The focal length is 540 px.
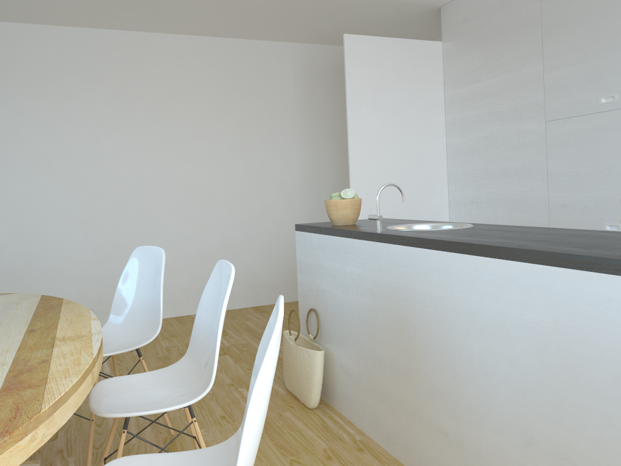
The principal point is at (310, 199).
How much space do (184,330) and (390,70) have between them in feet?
9.26

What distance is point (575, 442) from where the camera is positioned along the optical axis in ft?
4.64

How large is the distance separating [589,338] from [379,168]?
3156 mm

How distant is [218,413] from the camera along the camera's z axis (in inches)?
111

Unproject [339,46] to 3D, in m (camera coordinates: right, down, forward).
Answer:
(0.32, -1.66, 5.83)

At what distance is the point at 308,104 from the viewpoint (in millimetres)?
5683

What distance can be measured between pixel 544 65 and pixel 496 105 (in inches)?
20.3

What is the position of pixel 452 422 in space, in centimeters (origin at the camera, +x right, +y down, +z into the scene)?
(50, 79, 189)

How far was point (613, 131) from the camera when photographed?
3.24 m

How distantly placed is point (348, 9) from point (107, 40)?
2.21m

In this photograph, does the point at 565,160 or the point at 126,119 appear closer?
the point at 565,160

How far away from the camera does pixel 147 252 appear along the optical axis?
276 centimetres

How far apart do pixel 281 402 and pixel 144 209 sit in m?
2.72

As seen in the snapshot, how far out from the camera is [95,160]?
486cm

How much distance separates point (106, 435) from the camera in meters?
2.61

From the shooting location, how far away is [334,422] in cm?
265

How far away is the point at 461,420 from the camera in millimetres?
1847

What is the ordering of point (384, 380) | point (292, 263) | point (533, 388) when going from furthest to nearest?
point (292, 263) > point (384, 380) > point (533, 388)

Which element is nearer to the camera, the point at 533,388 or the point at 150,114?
the point at 533,388

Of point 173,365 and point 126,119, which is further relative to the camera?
point 126,119

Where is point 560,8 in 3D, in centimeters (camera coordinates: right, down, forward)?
(165, -126, 355)

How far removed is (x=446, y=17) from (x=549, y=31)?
1.17 m

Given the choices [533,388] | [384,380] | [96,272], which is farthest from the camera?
[96,272]
